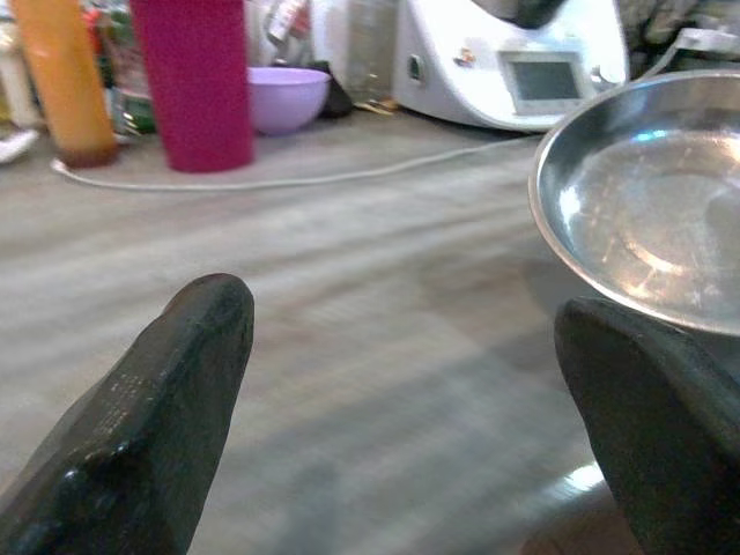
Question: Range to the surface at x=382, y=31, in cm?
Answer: About 67.2 cm from the camera.

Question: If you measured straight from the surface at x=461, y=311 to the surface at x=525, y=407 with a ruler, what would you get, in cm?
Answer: ~6.3 cm

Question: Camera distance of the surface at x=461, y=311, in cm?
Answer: I'd say 23.6 cm.

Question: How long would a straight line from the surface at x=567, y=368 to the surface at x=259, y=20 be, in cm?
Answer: The distance is about 65.7 cm.

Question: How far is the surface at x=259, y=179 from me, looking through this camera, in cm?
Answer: 40.9 cm from the camera.

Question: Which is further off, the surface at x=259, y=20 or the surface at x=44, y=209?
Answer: That would be the surface at x=259, y=20.

